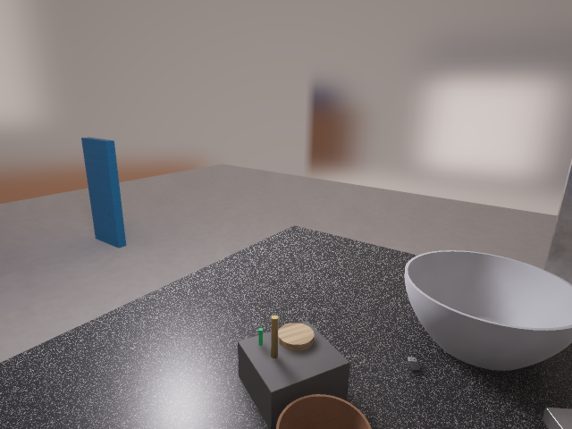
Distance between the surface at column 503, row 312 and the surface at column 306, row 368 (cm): 41.9 cm
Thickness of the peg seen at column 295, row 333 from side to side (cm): 5.0 cm
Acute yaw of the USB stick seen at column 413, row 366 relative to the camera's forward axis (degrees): 3°
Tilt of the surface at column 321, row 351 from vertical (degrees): 90°
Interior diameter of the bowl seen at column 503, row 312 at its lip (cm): 24.9 cm
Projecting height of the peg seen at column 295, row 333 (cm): 1.0 cm
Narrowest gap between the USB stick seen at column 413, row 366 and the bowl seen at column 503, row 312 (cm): 4.3 cm
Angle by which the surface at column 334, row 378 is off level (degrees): 90°
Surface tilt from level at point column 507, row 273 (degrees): 75°
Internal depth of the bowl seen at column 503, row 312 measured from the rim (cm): 10.2 cm
